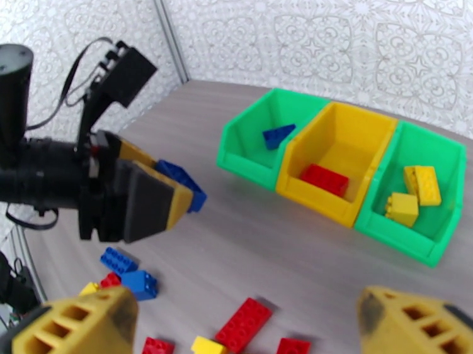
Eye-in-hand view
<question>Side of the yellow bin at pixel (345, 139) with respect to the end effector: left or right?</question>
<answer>right</answer>
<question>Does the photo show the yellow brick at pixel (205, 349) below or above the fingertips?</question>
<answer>below</answer>
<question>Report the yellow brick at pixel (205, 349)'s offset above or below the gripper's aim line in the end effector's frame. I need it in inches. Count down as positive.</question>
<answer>7.1</answer>
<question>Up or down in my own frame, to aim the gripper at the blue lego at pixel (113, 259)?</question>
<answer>down</answer>
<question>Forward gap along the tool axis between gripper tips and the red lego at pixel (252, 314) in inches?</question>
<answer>4.1</answer>
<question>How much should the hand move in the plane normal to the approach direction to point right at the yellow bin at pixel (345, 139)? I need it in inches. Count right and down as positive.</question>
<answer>(6.5, 2.3)</answer>
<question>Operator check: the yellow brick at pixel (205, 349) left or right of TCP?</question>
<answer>left</answer>
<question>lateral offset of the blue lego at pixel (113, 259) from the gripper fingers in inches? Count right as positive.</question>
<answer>-8.2</answer>
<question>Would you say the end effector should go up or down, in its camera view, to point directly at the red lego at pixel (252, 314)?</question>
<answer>down</answer>
